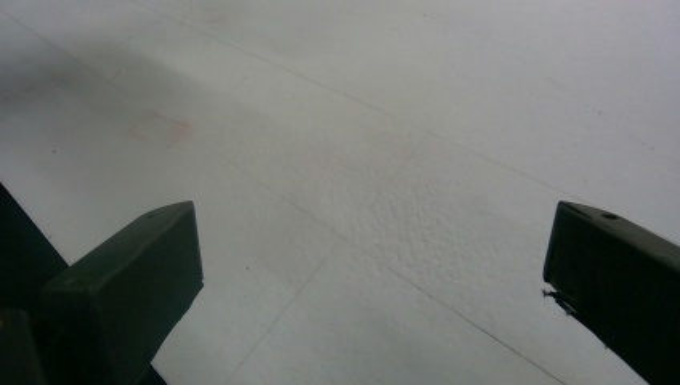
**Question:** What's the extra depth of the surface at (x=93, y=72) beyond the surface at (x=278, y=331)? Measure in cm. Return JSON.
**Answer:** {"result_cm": 14.1}

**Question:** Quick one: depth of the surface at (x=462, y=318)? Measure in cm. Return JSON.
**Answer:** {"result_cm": 16.6}

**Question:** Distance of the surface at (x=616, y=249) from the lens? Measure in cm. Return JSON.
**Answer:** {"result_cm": 7.2}

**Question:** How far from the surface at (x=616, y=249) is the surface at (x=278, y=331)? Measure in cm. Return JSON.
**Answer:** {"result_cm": 14.6}

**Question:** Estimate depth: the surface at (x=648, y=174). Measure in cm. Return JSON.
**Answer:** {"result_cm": 19.4}

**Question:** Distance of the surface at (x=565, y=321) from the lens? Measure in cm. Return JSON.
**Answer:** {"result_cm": 15.9}

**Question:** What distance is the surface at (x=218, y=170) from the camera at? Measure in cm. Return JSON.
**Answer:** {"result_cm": 23.4}

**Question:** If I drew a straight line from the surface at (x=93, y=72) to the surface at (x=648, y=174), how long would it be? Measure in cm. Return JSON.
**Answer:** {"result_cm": 42.6}

